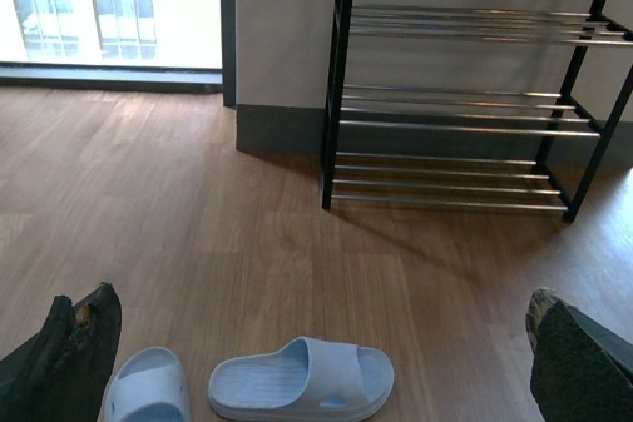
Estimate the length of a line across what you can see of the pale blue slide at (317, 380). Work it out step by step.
Real span ≈ 23.2 cm
Opposite edges: (212, 376), (393, 384)
Apparent span = √((393 - 212)² + (384 - 376)²) = 181 px
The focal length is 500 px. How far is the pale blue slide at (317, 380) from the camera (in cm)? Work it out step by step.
Depth = focal length × real span / apparent span = 500 × 23.2 / 181 = 64.1 cm
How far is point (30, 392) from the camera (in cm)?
6.9
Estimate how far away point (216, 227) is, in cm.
91.7
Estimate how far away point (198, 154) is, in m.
1.174
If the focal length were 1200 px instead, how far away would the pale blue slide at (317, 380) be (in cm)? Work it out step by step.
Depth = focal length × real span / apparent span = 1200 × 23.2 / 181 = 153.8 cm
